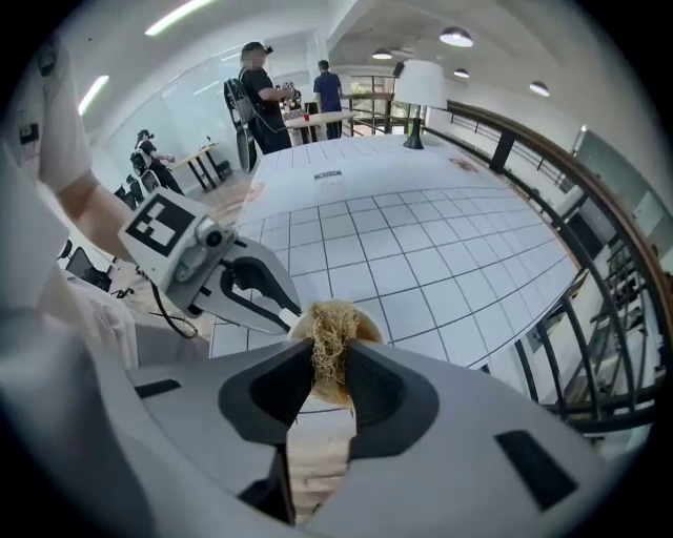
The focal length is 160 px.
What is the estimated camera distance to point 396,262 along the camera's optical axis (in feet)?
0.884

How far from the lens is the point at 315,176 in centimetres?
48.5

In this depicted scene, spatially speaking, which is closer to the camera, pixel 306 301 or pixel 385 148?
pixel 306 301

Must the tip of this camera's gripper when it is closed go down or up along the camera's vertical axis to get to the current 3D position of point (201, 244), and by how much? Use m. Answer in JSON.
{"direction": "up", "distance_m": 0.073}

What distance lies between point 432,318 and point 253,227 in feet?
1.376

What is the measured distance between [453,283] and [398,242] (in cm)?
12.6

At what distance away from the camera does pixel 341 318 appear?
0.106m

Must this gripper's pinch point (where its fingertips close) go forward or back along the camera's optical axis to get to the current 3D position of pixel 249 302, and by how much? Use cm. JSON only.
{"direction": "forward", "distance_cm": 4.8}

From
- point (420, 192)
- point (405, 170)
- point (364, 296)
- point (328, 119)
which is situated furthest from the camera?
point (328, 119)

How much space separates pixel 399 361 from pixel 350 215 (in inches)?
12.84

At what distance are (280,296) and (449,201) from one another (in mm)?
457

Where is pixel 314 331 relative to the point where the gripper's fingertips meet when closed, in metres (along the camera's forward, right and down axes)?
(-0.005, -0.005, -0.008)

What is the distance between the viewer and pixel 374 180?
433mm

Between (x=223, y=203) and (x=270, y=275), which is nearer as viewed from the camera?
(x=270, y=275)

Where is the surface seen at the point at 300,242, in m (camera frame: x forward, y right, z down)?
(0.322, -0.066, -0.045)

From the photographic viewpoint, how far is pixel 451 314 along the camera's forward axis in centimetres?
20.5

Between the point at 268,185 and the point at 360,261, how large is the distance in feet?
1.421

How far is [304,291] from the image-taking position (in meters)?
0.259

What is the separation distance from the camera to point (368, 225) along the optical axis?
0.328 metres

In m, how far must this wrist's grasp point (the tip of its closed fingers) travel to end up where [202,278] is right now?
0.138

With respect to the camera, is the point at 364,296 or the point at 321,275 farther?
the point at 321,275

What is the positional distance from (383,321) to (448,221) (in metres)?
0.279

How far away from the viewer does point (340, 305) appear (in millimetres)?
111

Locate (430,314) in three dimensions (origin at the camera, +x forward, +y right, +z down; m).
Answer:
(0.211, 0.147, 0.077)

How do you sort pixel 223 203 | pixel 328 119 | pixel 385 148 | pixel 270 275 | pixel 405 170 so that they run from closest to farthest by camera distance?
1. pixel 270 275
2. pixel 405 170
3. pixel 385 148
4. pixel 328 119
5. pixel 223 203

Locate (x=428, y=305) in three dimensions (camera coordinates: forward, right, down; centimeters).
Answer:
(22.0, 14.8, 6.4)

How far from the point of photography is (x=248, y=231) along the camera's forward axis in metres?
0.364
